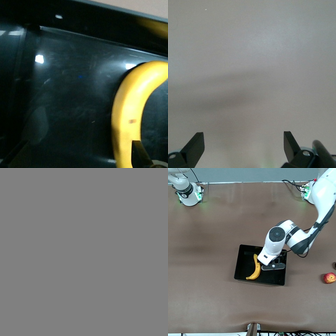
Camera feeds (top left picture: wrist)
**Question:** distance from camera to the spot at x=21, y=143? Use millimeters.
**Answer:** roughly 143 millimeters

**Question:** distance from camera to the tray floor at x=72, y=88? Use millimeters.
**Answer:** roughly 253 millimeters

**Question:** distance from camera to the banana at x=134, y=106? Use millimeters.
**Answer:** roughly 214 millimeters

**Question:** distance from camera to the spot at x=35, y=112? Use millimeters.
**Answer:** roughly 256 millimeters

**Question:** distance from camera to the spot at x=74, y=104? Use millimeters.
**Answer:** roughly 255 millimeters

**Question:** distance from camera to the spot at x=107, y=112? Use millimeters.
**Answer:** roughly 255 millimeters

